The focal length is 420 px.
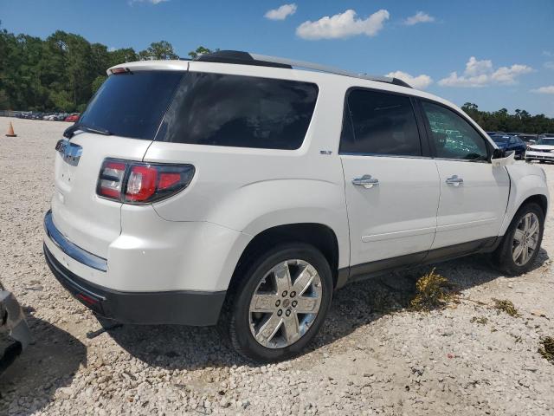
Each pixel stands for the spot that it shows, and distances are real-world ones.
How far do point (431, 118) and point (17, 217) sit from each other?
528 centimetres

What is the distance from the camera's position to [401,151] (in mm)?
3352

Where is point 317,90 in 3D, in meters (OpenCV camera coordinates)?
(0.27, -0.79, 2.87)

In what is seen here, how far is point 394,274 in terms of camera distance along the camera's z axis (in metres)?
4.51

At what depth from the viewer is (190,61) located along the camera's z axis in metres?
2.49

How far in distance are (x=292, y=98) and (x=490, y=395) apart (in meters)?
2.27

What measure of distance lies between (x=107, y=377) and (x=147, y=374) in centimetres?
23

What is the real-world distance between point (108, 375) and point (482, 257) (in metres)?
4.30

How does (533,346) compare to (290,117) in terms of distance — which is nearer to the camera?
(290,117)

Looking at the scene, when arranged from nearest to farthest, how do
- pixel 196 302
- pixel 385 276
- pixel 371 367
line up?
pixel 196 302 → pixel 371 367 → pixel 385 276

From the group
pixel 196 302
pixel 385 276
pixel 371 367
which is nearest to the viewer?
pixel 196 302

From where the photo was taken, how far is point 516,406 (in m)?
2.61

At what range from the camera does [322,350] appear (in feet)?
10.0

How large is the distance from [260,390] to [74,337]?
137 cm

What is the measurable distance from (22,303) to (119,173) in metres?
1.86

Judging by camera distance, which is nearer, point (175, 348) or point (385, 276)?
point (175, 348)

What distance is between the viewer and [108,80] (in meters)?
2.97

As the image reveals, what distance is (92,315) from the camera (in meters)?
3.24

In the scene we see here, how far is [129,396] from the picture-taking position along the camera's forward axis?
244 cm

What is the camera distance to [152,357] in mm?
2822

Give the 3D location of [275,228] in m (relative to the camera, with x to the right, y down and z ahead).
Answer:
(-0.01, 0.12, 2.61)

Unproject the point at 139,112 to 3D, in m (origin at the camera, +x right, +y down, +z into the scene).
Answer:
(-0.79, -0.55, 2.46)
